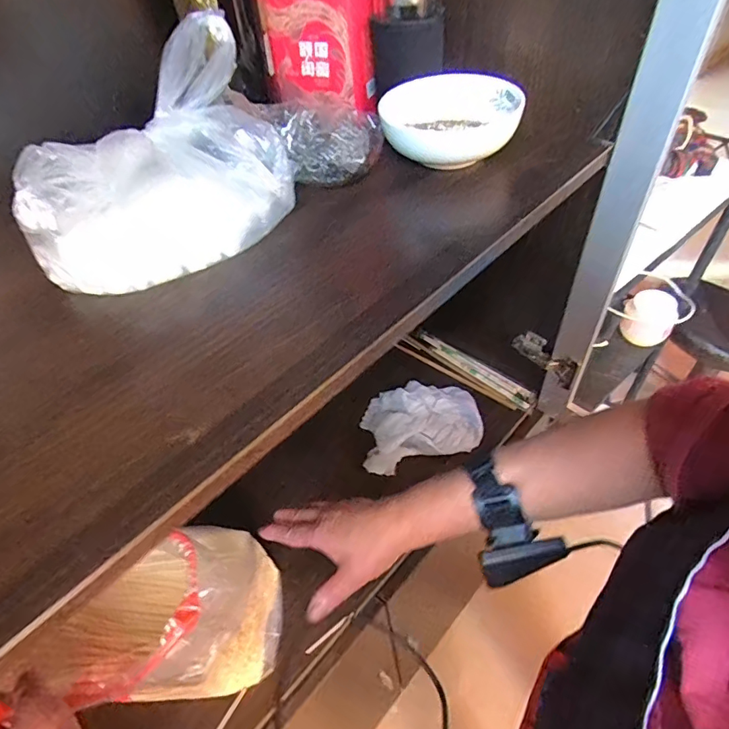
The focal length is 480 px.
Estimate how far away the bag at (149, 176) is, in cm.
35.9
